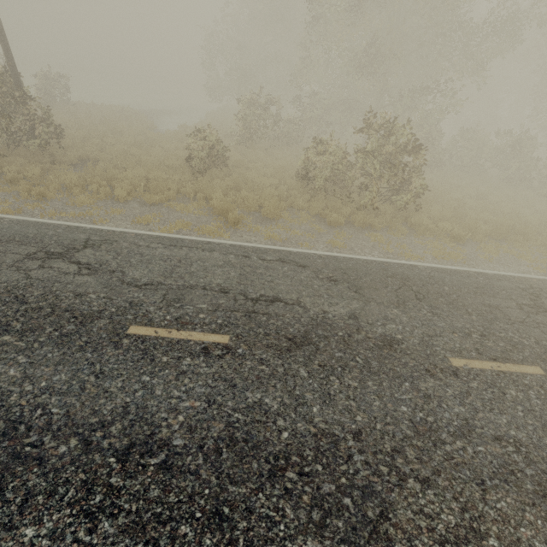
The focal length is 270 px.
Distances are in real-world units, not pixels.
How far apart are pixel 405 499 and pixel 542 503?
177 centimetres

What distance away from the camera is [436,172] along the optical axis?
679 inches

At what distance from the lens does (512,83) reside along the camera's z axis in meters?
29.1

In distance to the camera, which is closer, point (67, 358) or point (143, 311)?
point (67, 358)

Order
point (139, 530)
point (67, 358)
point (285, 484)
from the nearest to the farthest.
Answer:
point (139, 530) → point (285, 484) → point (67, 358)

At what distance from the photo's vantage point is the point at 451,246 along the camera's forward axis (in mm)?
9508

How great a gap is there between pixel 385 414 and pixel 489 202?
15.0 meters

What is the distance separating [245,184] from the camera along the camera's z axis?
1274cm

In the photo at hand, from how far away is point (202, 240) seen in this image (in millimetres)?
7762

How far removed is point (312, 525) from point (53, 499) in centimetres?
282

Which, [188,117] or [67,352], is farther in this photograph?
[188,117]

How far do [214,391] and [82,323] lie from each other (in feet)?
8.91

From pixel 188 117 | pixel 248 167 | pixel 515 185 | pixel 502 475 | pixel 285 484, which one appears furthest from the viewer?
pixel 188 117

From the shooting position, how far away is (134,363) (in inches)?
169

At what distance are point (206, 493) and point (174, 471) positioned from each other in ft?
1.50

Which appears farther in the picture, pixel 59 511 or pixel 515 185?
pixel 515 185

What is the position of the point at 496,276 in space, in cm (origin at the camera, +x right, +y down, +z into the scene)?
(647, 9, 795)

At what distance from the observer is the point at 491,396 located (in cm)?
454

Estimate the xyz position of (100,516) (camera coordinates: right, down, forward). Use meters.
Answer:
(-1.82, 2.56, 2.88)

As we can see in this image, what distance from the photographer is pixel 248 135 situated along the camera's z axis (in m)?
17.1

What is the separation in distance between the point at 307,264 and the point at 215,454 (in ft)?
16.0

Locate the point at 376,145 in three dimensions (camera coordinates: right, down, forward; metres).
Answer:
(3.60, -4.47, 9.56)
